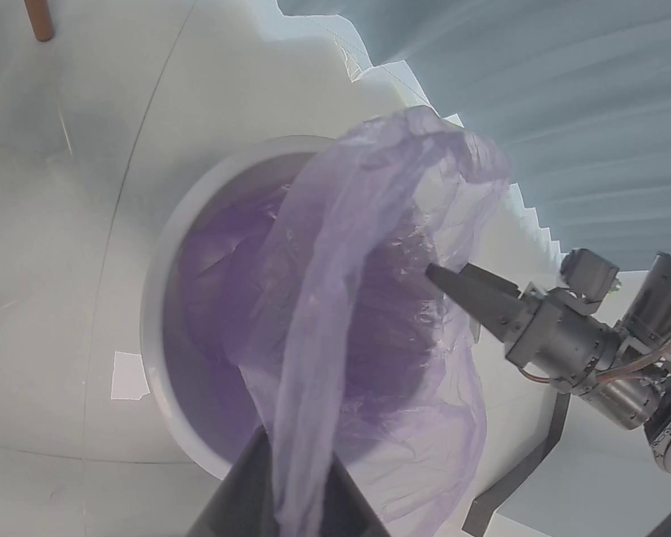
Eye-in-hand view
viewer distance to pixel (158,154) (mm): 315
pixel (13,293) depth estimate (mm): 203
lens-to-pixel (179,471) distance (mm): 308
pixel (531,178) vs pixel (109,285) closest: pixel (109,285)
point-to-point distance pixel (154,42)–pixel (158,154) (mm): 182
